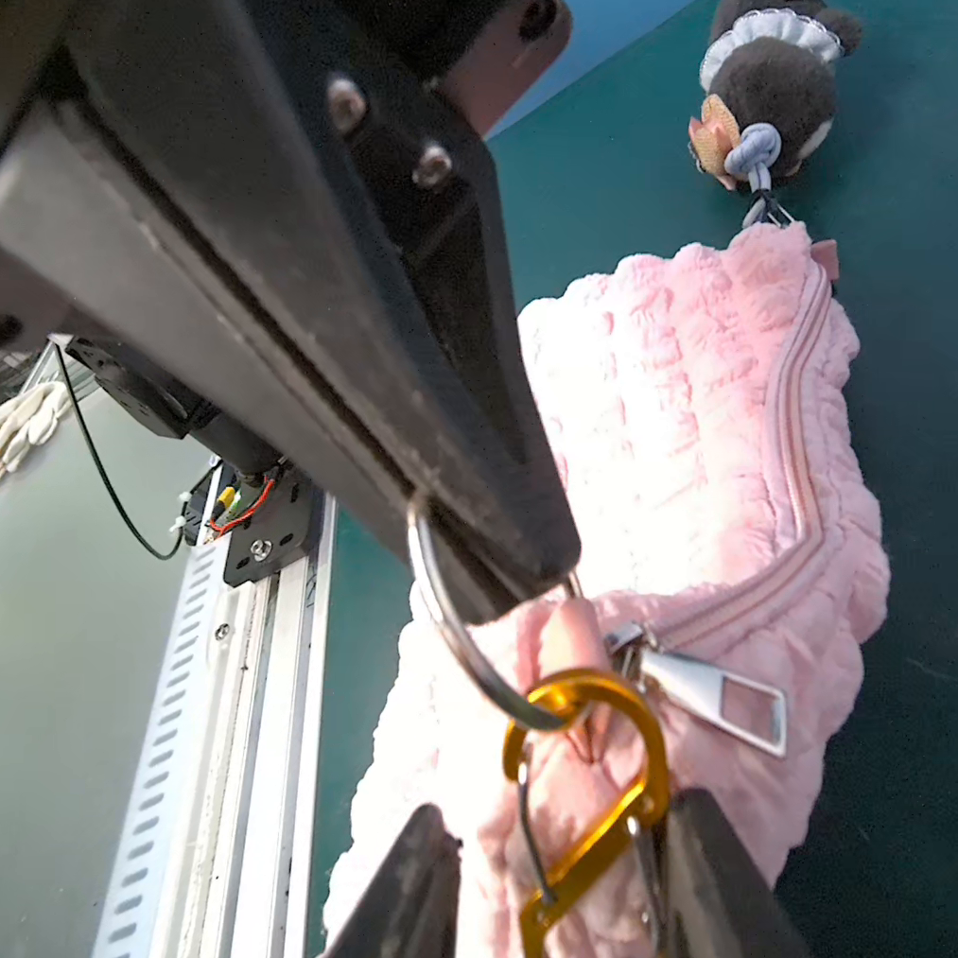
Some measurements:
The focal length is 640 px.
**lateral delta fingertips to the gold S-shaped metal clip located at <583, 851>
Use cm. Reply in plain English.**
Should be 0.6cm right.

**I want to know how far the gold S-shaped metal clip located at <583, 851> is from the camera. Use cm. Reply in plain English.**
Its depth is about 9.4cm.

